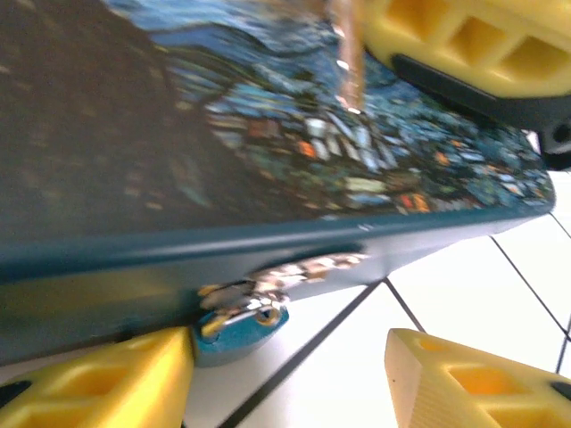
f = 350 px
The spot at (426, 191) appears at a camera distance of six centimetres.
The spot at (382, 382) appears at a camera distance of thirteen centimetres.
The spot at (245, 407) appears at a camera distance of ten centimetres.
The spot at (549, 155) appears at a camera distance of eleven centimetres.
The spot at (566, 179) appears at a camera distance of thirty-three centimetres.
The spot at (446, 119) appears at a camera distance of eight centimetres.
